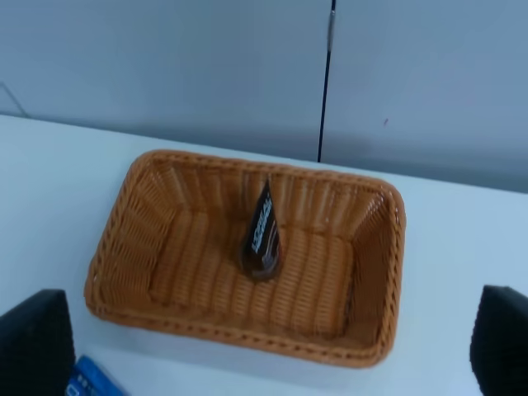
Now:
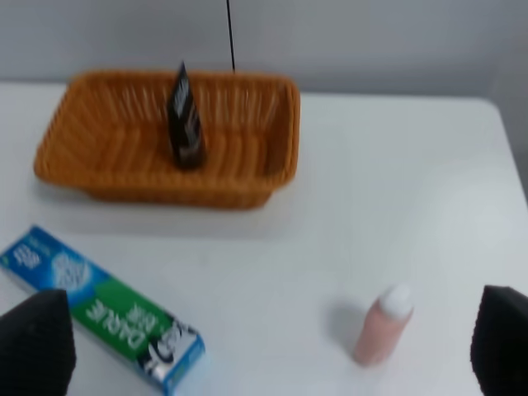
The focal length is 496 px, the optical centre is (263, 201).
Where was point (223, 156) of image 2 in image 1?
[302, 263]
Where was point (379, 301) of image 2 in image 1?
out of view
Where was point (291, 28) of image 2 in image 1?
[401, 108]
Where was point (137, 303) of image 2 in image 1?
out of view
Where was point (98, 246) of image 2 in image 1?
[153, 372]
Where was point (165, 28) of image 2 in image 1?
[245, 94]
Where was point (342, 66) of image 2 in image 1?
[457, 147]
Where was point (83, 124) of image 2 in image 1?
[144, 214]
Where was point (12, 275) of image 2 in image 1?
out of view
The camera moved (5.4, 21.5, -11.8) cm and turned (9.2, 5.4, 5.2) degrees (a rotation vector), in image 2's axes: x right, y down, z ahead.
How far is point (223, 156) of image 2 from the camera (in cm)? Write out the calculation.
Same point in image 1: (302, 263)
Lens distortion: small
With the camera's turn undone = (302, 263) rotated by (-9.2, -5.4, -5.2) degrees = (265, 344)
Parallax in y = 344 - 156 = 188 px
Pixels from centre = 344 - 201 = 143 px
Depth = (focal length * move down - pixels from centre * move ahead) / parallax = (496 * 21.5 - 143 * (-11.8)) / 188 = (10664 - (-1687.4)) / 188 = 12351.4 / 188 = 65.7 cm
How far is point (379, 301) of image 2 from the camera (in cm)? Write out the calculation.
Same point in image 1: out of view, so can't triangulate
Depth: about 43.0 cm
